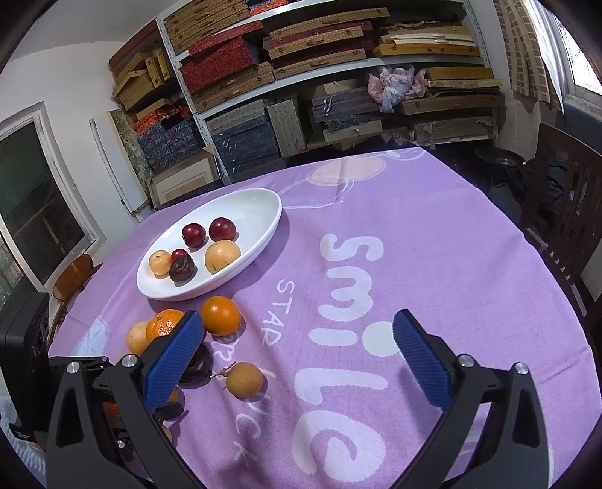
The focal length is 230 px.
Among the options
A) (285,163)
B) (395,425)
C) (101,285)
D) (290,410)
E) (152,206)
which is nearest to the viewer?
(395,425)

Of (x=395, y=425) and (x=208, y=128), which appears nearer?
(x=395, y=425)

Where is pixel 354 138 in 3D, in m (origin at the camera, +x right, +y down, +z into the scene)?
(0.327, -0.632, 1.204)

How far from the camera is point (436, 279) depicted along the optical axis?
18.2 cm

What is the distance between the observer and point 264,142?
1.324 m

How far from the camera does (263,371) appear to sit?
0.550 ft

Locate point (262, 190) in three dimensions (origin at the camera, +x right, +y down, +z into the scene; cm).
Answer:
(-5.8, -9.5, 37.8)

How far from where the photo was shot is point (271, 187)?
0.490 metres

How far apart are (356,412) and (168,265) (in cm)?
31.9

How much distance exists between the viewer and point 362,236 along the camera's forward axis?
0.860 ft

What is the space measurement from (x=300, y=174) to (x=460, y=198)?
34.0cm

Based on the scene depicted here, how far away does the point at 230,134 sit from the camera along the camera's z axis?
130.0 centimetres

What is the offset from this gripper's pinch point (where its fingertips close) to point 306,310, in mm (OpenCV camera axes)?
(7, 21, 77)

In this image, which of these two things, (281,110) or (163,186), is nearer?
(281,110)

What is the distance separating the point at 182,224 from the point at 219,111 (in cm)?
114.5

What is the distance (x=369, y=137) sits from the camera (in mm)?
1194

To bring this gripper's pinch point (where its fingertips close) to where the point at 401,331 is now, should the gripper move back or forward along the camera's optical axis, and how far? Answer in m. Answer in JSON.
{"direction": "back", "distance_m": 0.031}

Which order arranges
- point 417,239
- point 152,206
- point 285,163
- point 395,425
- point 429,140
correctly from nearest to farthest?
point 395,425 → point 417,239 → point 429,140 → point 285,163 → point 152,206

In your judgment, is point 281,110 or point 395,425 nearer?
point 395,425

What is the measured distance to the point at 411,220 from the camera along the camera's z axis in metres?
0.256

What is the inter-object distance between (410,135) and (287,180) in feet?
3.371

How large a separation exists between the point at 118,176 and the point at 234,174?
2.931ft

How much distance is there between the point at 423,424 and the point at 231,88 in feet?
4.929

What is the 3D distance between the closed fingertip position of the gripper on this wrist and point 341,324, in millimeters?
70

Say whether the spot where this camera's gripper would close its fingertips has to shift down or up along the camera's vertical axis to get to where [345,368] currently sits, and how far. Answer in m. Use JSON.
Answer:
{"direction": "down", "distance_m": 0.052}

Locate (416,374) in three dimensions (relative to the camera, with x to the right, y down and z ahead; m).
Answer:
(0.051, 0.054, 0.079)

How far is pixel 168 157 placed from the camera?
1.459 meters
